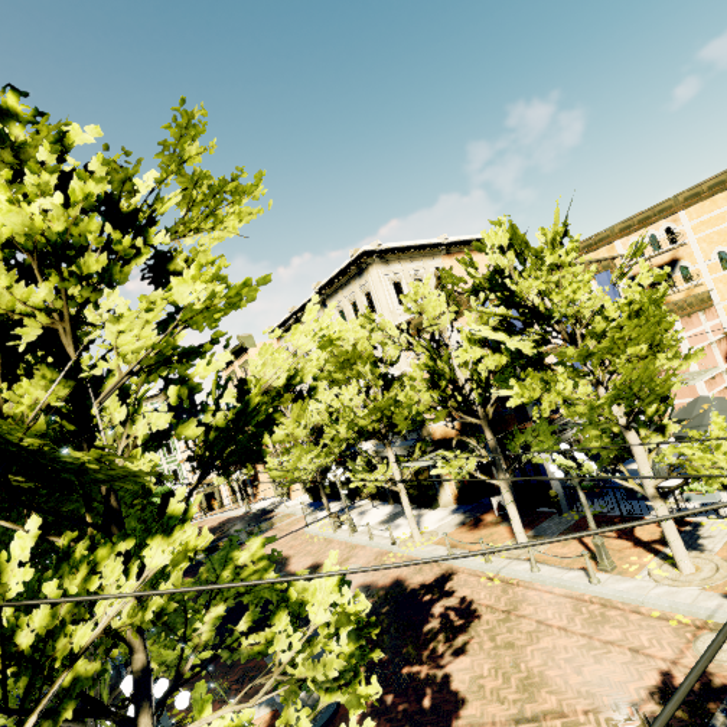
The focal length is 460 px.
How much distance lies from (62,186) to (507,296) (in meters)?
11.2

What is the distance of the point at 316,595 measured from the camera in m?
5.33

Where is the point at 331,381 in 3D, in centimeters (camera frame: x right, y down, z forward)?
(-148, 79, 2115)

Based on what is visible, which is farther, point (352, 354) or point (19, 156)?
point (352, 354)

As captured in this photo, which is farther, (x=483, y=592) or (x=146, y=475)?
(x=483, y=592)

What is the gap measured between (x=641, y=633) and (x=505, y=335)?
7392 mm

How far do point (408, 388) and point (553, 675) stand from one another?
29.3 ft

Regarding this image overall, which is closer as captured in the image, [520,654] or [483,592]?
[520,654]

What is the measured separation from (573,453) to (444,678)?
22.1ft

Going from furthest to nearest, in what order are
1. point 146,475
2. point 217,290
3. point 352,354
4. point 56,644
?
point 352,354 → point 56,644 → point 146,475 → point 217,290

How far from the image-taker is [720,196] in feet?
83.2

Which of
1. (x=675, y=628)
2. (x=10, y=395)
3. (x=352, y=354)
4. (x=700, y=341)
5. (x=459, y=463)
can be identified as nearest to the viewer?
(x=10, y=395)

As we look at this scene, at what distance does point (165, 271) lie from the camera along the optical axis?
5883 mm

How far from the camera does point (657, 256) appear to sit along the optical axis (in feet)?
93.2

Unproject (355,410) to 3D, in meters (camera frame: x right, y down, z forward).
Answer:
(-0.34, 2.00, 20.05)

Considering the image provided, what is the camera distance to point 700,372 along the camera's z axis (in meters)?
21.4

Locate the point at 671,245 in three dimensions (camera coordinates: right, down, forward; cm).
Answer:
(1877, -720, 2780)

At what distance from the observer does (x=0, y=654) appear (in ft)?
14.4

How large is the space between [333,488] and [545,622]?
2498 cm

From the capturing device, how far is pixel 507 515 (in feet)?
66.2

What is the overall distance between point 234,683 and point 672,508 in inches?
594

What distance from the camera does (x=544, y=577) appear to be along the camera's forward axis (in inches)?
546

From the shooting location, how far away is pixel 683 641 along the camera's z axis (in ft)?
32.1
